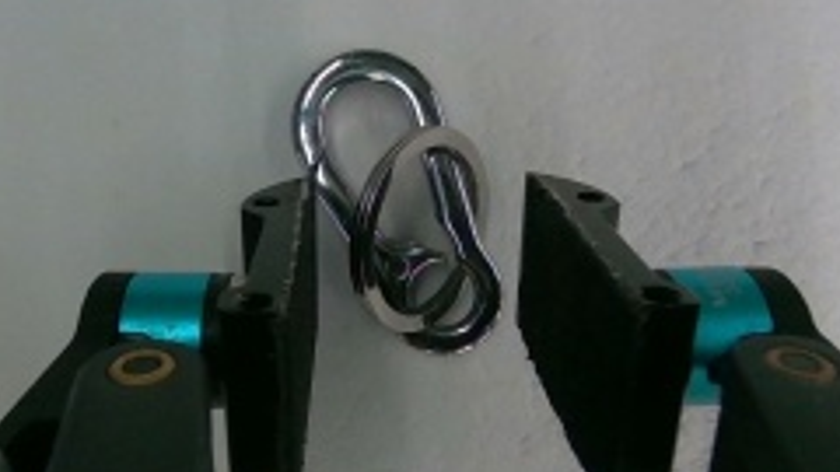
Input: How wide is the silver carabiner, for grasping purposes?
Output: around 2.4 cm
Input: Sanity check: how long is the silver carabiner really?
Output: around 5.1 cm
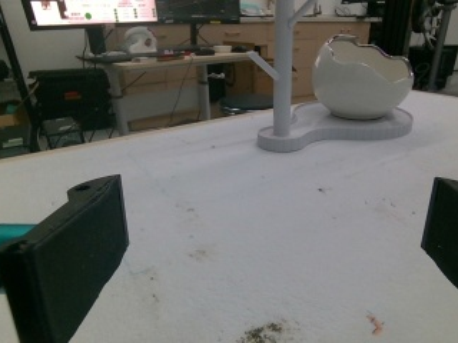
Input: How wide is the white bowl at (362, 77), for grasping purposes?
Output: around 12.0 cm
